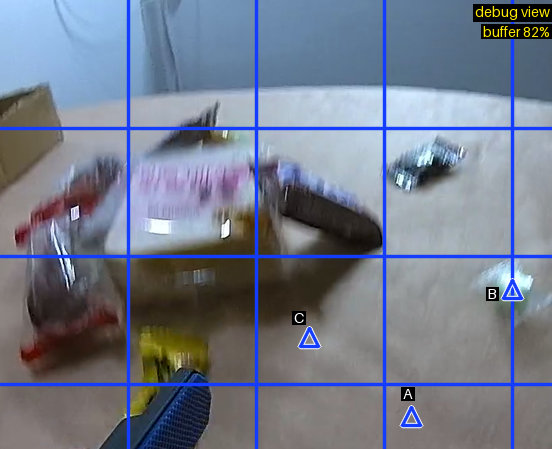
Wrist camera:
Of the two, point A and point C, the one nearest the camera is point A.
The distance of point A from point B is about 7.0 centimeters.
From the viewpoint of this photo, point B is 15.2 centimeters away.
